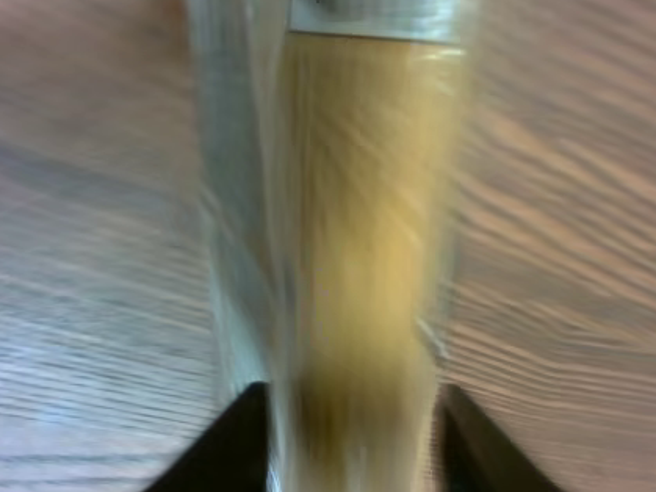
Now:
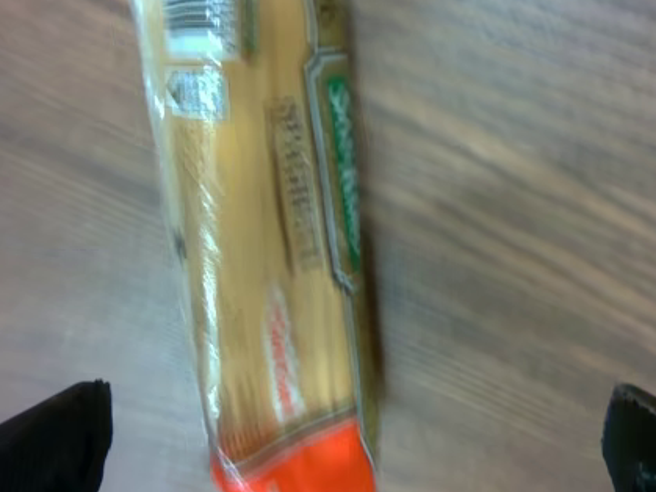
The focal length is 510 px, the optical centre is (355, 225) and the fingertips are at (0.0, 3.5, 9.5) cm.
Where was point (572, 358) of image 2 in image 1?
[534, 309]
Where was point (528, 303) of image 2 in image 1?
[500, 262]
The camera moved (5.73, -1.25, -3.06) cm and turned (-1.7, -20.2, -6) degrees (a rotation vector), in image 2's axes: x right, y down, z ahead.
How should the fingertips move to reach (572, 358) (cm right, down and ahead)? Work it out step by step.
Match in image 1: (534, 309)
Lens distortion: small
Without the rotation = (534, 309) rotated by (1.7, 20.2, 6) degrees = (761, 343)
Disparity in x = 761 - 572 = 189 px
Pixels from centre = 761 - 355 = 406 px
Depth = (focal length * move right - pixels from centre * move ahead) / disparity = (510 * 5.73 - 406 * (-3.06)) / 189 = (2922.3 - (-1242.36)) / 189 = 4164.66 / 189 = 22.0 cm
Right of the camera = (x - centre x) * depth / focal length = (572 - 355) * 22.0 / 510 = 9.4 cm
Down from the camera = (y - centre y) * depth / focal length = (358 - 225) * 22.0 / 510 = 5.7 cm
Offset = (right, down, depth) - fingertips = (9.4, 5.7, 22.0) - (0.0, 3.5, 9.5) = (9.4, 2.2, 12.5) cm
Between the fingers? no
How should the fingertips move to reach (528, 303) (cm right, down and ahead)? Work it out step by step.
Match in image 1: (500, 262)
Lens distortion: small
Without the rotation = (500, 262) rotated by (1.7, 20.2, 6) degrees = (720, 281)
Disparity in x = 720 - 528 = 192 px
Pixels from centre = 720 - 355 = 365 px
Depth = (focal length * move right - pixels from centre * move ahead) / disparity = (510 * 5.73 - 365 * (-3.06)) / 192 = (2922.3 - (-1116.9)) / 192 = 4039.2 / 192 = 21.0 cm
Right of the camera = (x - centre x) * depth / focal length = (528 - 355) * 21.0 / 510 = 7.1 cm
Down from the camera = (y - centre y) * depth / focal length = (303 - 225) * 21.0 / 510 = 3.2 cm
Offset = (right, down, depth) - fingertips = (7.1, 3.2, 21.0) - (0.0, 3.5, 9.5) = (7.1, -0.3, 11.5) cm
Between the fingers? no
